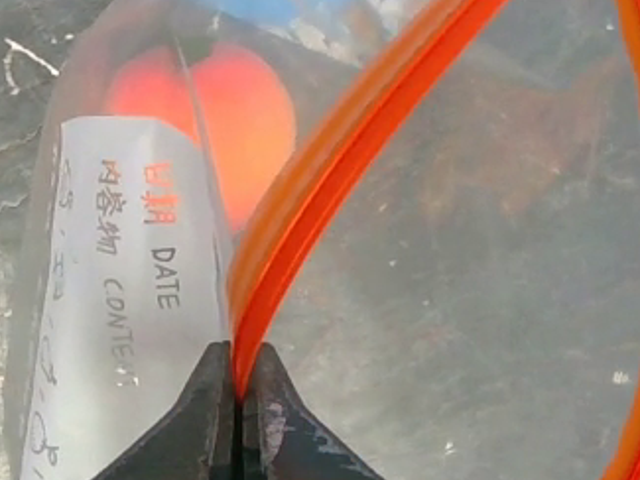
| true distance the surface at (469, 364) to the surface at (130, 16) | 23 cm. |
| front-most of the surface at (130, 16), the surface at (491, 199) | The surface at (130, 16). |
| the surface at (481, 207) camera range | 39 cm. |
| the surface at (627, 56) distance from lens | 41 cm. |
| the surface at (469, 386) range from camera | 39 cm. |
